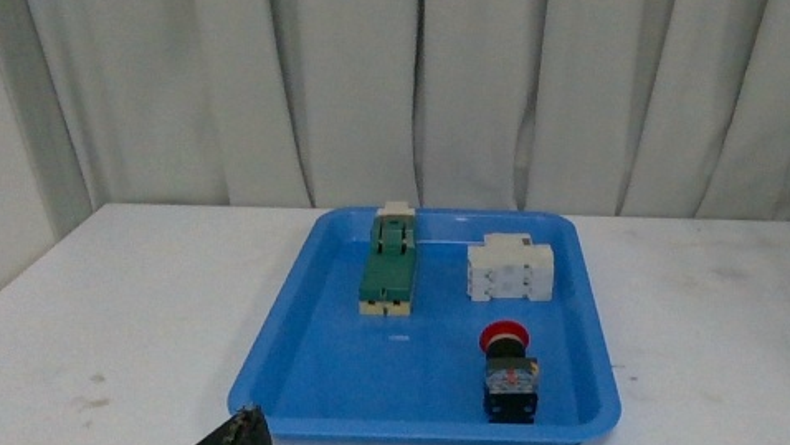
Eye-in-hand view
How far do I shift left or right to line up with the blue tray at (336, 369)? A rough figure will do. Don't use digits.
left eleven centimetres

